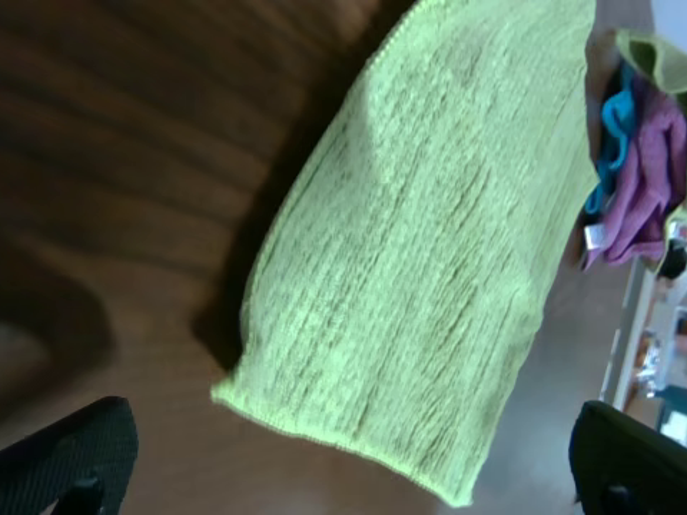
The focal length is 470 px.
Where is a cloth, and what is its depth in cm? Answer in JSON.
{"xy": [651, 186], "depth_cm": 42.8}
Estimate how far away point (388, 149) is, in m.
0.175
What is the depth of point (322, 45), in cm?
14.1
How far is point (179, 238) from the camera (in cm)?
11.8
